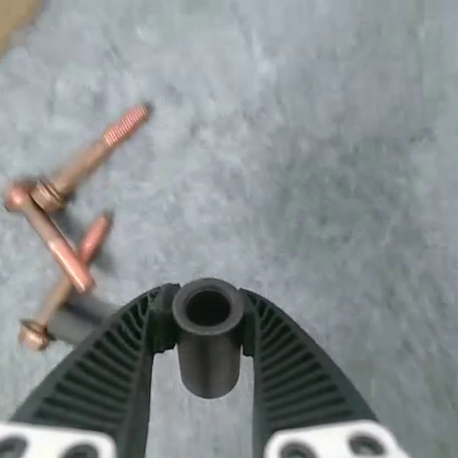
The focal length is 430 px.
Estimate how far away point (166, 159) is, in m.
0.229
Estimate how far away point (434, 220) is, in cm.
20.0
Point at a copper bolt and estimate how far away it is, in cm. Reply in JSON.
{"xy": [51, 193], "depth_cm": 22.2}
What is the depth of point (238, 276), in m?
0.215
